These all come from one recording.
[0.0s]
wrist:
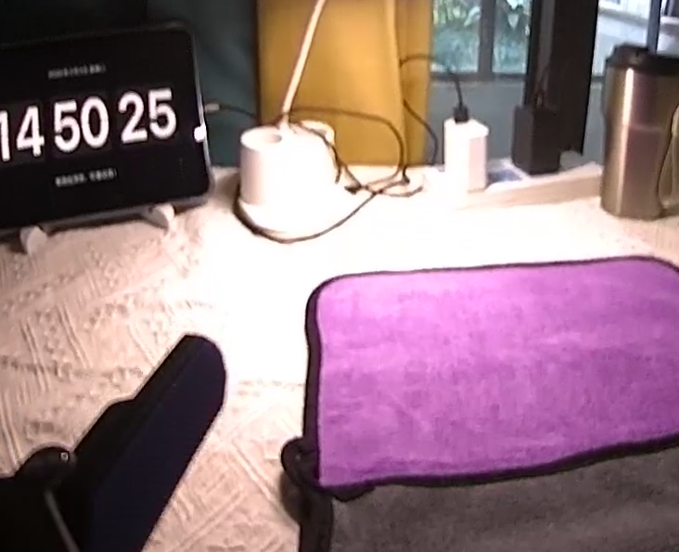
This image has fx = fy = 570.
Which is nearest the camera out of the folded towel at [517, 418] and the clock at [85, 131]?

the folded towel

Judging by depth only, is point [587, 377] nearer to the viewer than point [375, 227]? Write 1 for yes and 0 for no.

1

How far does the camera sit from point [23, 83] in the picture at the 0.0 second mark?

47.2 cm

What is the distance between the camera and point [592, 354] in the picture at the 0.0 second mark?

33.6 cm

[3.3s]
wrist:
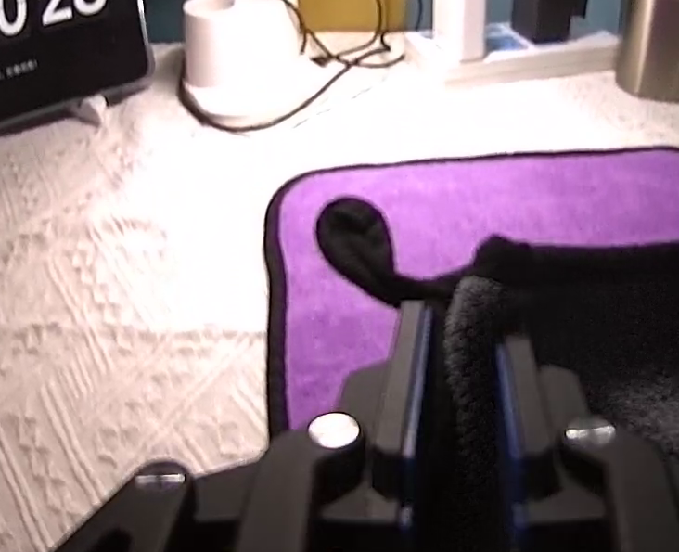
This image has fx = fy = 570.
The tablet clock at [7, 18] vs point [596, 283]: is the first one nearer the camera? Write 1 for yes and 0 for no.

0

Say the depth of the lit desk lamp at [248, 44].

39.4 cm

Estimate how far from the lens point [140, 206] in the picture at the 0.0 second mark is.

51.9 cm

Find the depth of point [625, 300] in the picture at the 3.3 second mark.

14.1 cm

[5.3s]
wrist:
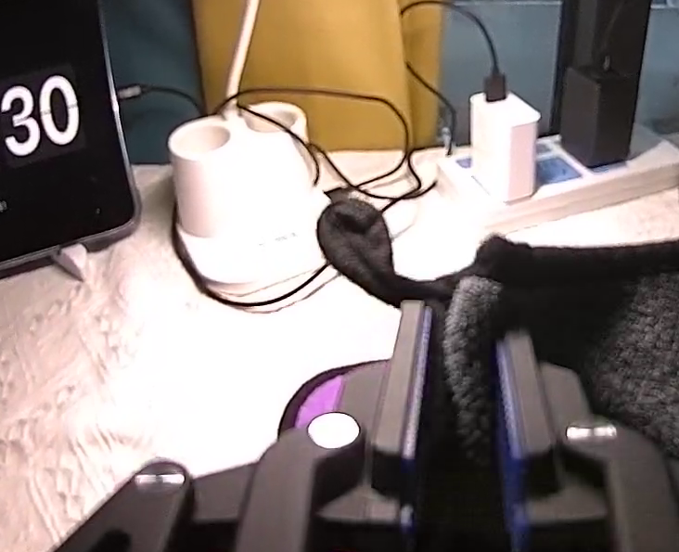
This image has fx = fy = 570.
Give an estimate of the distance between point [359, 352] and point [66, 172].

22.8 cm

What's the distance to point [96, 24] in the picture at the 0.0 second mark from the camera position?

51.4 cm

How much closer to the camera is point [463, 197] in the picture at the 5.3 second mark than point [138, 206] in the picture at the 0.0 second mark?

14.9 cm

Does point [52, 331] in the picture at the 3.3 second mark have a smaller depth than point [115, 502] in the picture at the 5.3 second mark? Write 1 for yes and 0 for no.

0

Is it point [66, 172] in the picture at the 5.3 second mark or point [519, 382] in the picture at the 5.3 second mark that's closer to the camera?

point [519, 382] in the picture at the 5.3 second mark

